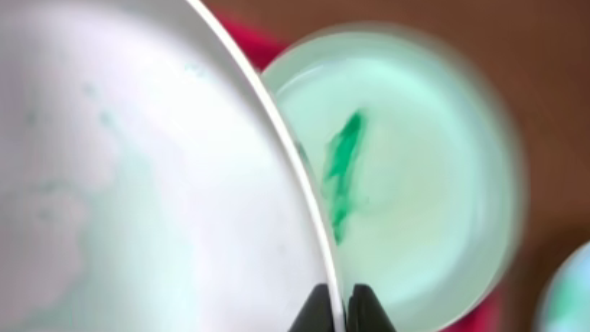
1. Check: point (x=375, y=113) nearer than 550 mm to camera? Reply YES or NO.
YES
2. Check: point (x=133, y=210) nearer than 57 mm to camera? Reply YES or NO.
NO
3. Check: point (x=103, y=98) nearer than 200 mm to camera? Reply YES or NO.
YES
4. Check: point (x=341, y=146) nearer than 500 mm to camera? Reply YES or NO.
YES
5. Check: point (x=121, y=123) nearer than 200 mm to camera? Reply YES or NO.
YES
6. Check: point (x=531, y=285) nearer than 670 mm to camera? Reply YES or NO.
YES
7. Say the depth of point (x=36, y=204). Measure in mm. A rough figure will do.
150
